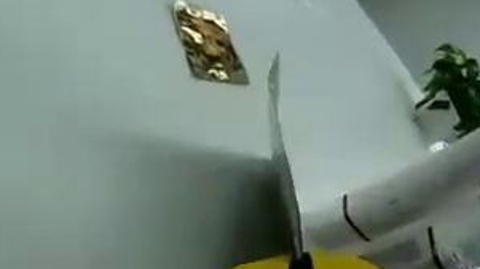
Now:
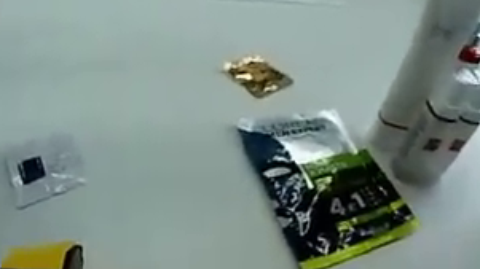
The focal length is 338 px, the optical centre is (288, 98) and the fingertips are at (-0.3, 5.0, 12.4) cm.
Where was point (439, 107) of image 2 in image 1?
[444, 250]
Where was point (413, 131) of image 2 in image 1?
[380, 252]
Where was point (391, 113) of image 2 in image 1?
[364, 214]
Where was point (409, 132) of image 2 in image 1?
[369, 248]
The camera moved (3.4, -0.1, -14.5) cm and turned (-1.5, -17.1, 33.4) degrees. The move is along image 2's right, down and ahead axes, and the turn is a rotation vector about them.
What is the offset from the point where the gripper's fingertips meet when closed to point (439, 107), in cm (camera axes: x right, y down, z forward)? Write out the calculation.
In image 1: (444, 250)
Lens distortion: too large to triangulate
Depth by eye ≈ 27.1 cm
Right of the camera ≈ 13.0 cm
Down from the camera ≈ 0.8 cm
Offset = (right, down, depth) − fingertips = (13.0, 0.8, 27.1) − (-0.3, 5.0, 12.4) = (13.3, -4.2, 14.7) cm
Between the fingers? no
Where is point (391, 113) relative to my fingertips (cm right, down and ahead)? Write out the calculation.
In image 1: (364, 214)
Lens distortion: small
Without the rotation = (364, 214) rotated by (1.5, 17.1, -33.4) degrees = (534, 120)
Parallax in x = 534 − 391 = 143 px
Pixels from centre = 534 − 288 = 246 px
Depth = (focal length × move right − pixels from centre × move ahead) ÷ parallax = (338 × 3.4 − 246 × (-14.5)) ÷ 143 = (1149.2 − (-3567)) ÷ 143 = 4716.2 ÷ 143 = 33.0 cm
Right of the camera ≈ 10.4 cm
Down from the camera ≈ 1.5 cm
Offset = (right, down, depth) − fingertips = (10.4, 1.5, 33.0) − (-0.3, 5.0, 12.4) = (10.7, -3.5, 20.6) cm
Between the fingers? no
